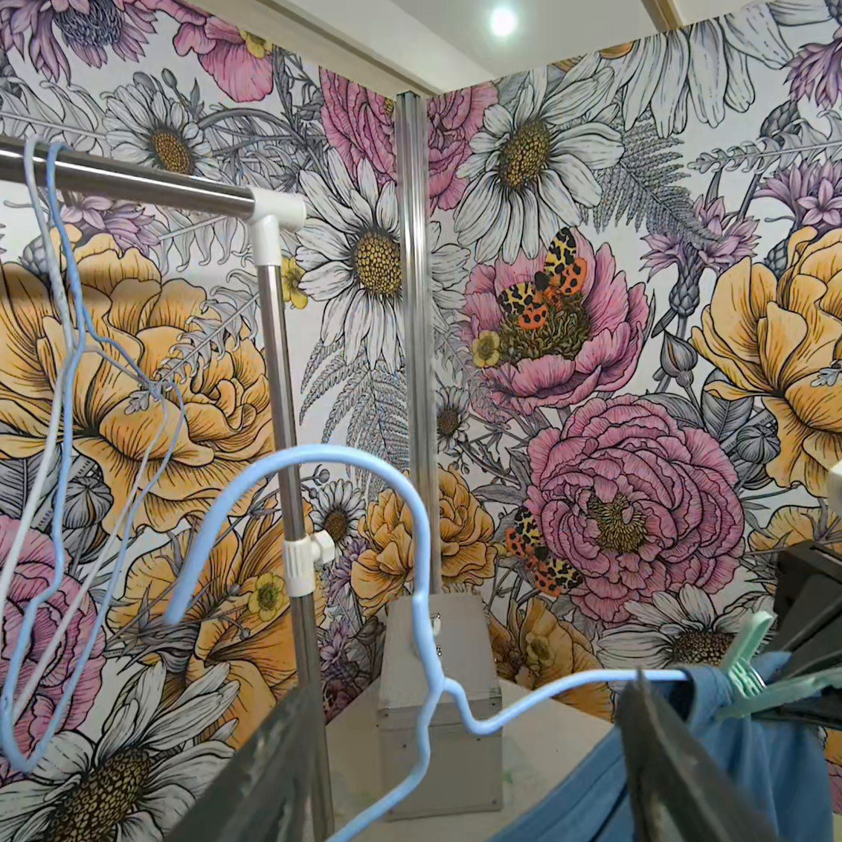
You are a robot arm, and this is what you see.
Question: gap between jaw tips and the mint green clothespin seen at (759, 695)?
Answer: About 7.3 inches

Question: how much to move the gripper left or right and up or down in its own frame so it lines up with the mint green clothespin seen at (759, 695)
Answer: Right by 4.9 inches, then down by 4.3 inches

